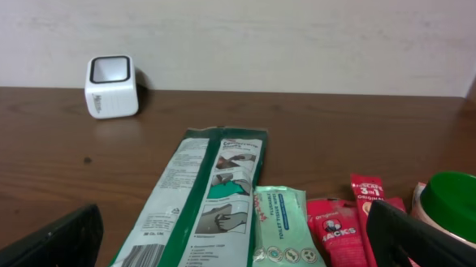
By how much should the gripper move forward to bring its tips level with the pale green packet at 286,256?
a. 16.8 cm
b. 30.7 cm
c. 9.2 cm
c.
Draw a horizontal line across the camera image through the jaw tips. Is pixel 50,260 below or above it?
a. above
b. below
b.
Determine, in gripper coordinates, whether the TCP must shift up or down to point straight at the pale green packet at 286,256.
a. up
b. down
b.
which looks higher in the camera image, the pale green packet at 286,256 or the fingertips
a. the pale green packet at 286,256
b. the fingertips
b.
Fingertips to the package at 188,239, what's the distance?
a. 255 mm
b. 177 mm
b.
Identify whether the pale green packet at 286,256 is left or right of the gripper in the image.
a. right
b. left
a.
